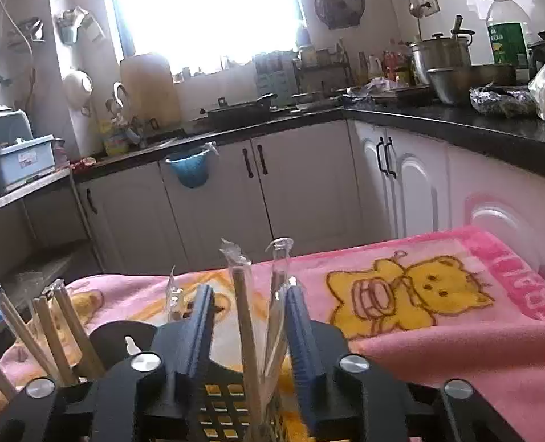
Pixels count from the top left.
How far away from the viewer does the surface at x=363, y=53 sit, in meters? Estimated at 1.707 meters.
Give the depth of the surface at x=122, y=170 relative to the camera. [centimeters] Around 144.5 centimeters.
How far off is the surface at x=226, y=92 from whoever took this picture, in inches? Roughly 74.2 inches.
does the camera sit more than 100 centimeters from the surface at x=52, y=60 Yes
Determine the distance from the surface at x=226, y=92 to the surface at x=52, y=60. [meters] I get 1.021 meters.
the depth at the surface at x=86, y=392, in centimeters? It's about 7.1 centimeters away.
